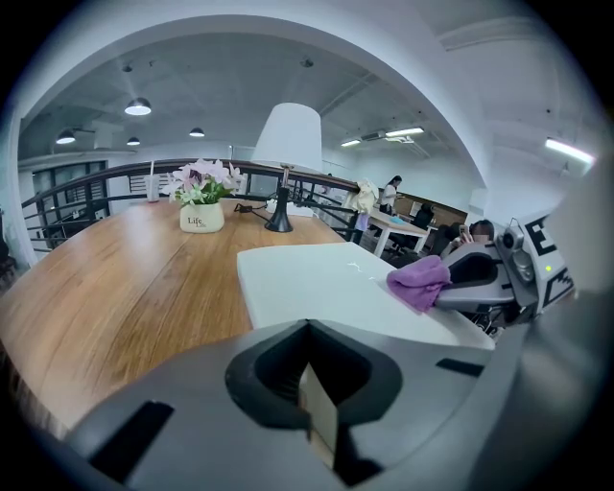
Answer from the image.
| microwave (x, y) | No microwave in view |
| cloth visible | True |
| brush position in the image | Not in this picture |
